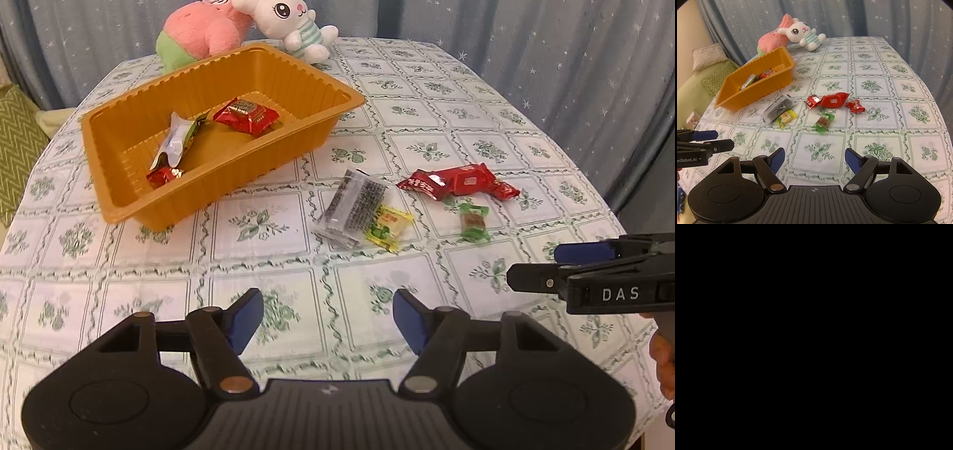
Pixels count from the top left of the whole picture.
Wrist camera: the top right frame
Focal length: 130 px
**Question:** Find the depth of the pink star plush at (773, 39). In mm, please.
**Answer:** Approx. 444 mm.

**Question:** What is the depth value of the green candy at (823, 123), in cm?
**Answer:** Approx. 23.3 cm.

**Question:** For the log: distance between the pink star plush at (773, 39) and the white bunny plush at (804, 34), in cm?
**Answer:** Approx. 13.0 cm.

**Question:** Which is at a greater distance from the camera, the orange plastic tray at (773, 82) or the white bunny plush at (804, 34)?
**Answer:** The white bunny plush.

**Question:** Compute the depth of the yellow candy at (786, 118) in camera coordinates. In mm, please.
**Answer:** Approx. 266 mm.

